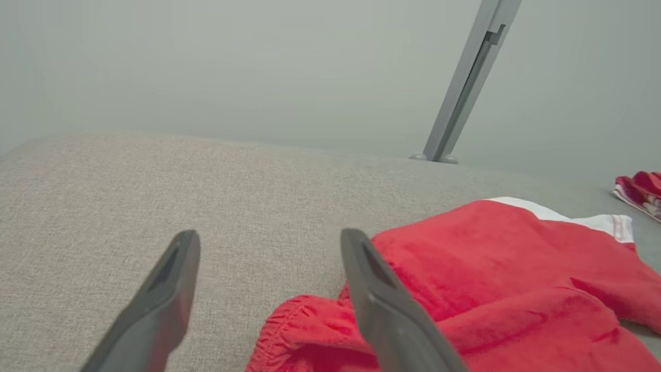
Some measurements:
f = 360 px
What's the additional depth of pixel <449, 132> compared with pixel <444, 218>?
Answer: In this image, pixel <449, 132> is behind pixel <444, 218> by roughly 0.498 m.
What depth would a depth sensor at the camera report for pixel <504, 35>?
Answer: Pixel <504, 35> is at a depth of 0.697 m.
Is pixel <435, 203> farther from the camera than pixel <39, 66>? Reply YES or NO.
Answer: NO
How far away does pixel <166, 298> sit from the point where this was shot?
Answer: Looking through the camera, pixel <166, 298> is about 0.072 m away.
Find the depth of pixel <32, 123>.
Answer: Seen from the camera, pixel <32, 123> lies at a depth of 0.674 m.
